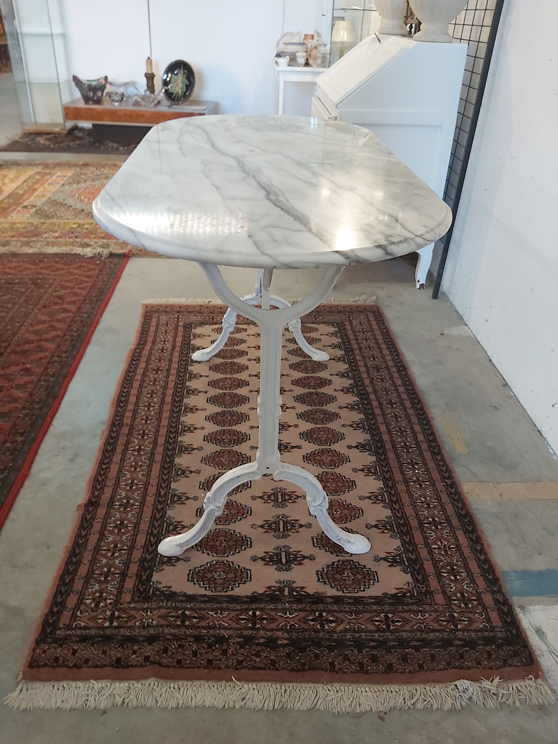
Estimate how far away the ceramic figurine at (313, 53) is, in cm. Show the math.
Opposite edges: (312, 42), (312, 67)
Real span ≈ 20.1 cm
Span in the image = 67 − 42 = 25 px
Focal length ≈ 560 px
Depth = focal length × real span ÷ span in the image = 560 × 20.1 ÷ 25 = 450.2 cm
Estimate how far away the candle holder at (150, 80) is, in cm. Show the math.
Opposite edges: (150, 70), (153, 94)
Real span ≈ 21.4 cm
Span in the image = √((153 − 150)² + (94 − 70)²) = 24 px
Depth = focal length × real span ÷ span in the image = 560 × 21.4 ÷ 24 = 499.3 cm
